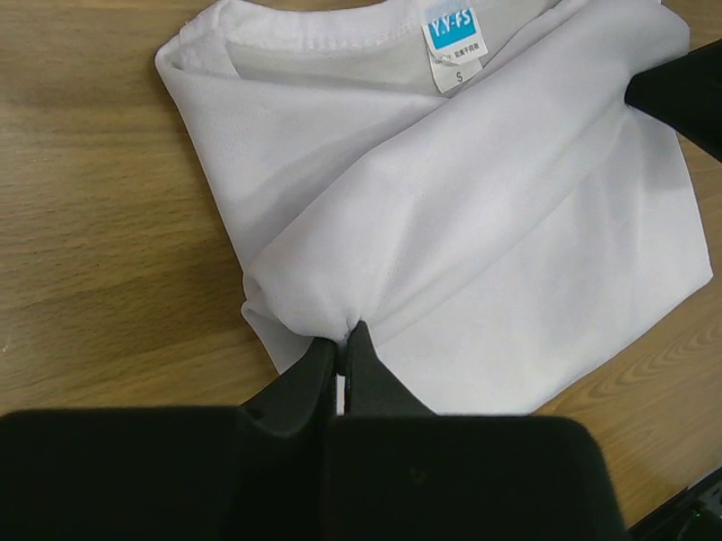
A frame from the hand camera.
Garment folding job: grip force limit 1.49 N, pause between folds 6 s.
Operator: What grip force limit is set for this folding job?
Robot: 1.49 N
Operator: From where the camera stands, is the blue neck label @ 456,32 or the spot at pixel 246,153 closer?
Robot: The spot at pixel 246,153
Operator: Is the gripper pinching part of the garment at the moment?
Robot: Yes, it is.
Operator: Depth of the spot at pixel 376,41 from the viewer?
Robot: 0.158 meters
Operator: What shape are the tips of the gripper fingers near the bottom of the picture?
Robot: They taper to narrow, pointed ends.
Operator: Answer this for the image: the spot at pixel 230,64 closer to the camera than the spot at pixel 489,508?
Robot: No
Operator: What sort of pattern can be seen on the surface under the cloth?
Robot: Wood grain
Operator: I want to know how far the spot at pixel 246,153 is from the blue neck label @ 456,32.
Robot: 0.096 meters
